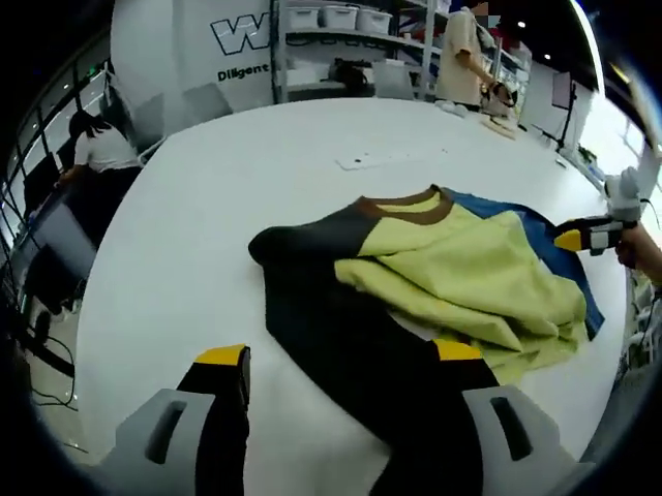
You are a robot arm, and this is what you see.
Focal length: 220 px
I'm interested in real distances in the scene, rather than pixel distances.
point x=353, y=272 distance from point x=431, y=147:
395mm.
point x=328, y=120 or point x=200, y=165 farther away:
Point x=328, y=120.
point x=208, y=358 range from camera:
81mm.
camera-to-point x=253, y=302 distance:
176mm.
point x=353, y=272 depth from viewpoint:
177mm.
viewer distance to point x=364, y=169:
325mm.
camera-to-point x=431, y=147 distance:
417mm.
